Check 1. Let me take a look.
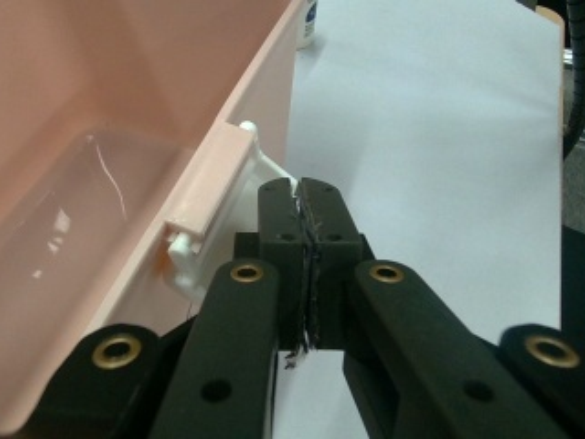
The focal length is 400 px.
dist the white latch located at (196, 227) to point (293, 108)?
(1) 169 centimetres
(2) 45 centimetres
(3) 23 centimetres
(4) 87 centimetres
3
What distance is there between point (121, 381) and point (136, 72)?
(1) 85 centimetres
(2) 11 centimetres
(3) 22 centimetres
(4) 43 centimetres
3
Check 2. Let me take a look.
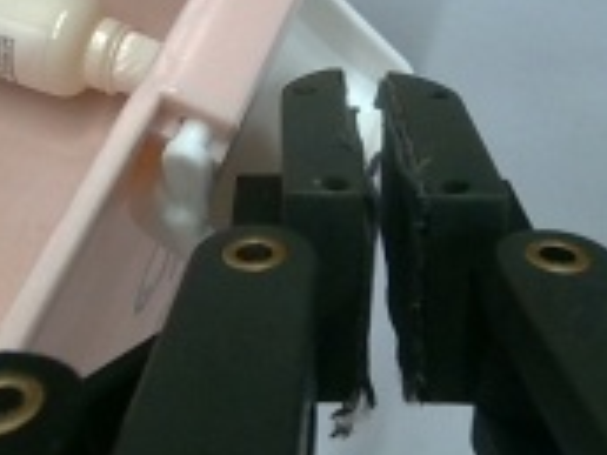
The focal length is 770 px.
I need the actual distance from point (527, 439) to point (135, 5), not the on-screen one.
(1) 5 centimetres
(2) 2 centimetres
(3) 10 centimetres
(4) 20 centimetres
4
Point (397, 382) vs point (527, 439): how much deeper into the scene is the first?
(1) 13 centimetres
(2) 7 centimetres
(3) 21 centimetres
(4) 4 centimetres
1
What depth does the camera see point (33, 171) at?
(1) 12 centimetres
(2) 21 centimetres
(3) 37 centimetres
2
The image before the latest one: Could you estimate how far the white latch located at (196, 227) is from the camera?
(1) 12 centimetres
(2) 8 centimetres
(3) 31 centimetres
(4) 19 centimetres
2
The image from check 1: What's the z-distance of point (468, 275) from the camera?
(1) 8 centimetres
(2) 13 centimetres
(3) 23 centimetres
3
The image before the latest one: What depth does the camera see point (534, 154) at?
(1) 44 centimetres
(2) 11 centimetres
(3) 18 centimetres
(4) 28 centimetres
4
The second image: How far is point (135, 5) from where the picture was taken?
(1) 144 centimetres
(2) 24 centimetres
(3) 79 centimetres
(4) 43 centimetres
2
